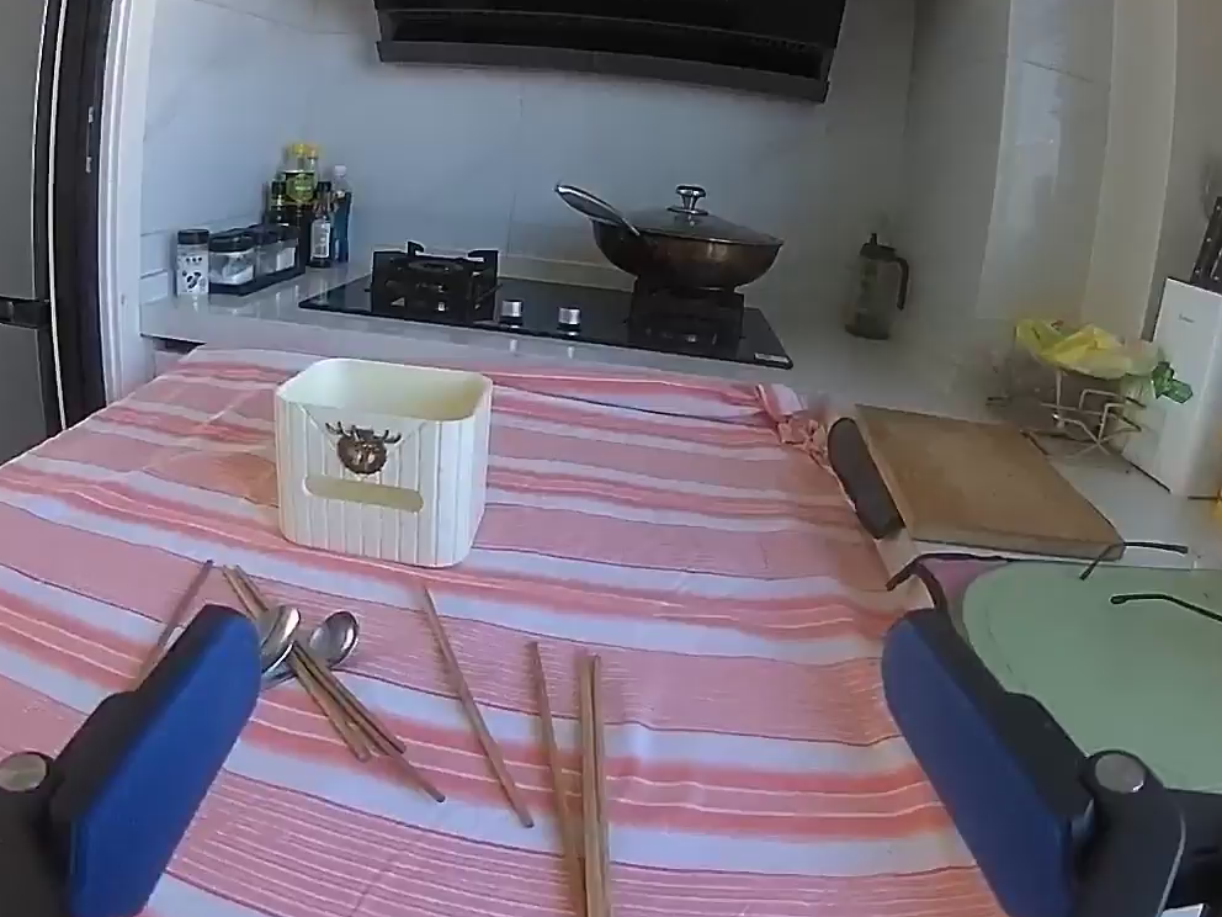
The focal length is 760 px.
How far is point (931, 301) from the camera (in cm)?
114.9
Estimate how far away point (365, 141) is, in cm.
151.1
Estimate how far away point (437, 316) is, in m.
1.137
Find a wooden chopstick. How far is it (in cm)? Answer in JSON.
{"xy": [495, 759], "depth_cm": 38.4}
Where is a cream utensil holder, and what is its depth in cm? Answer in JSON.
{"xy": [380, 448], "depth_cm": 54.7}
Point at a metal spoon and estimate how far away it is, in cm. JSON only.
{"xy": [338, 631], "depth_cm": 45.3}
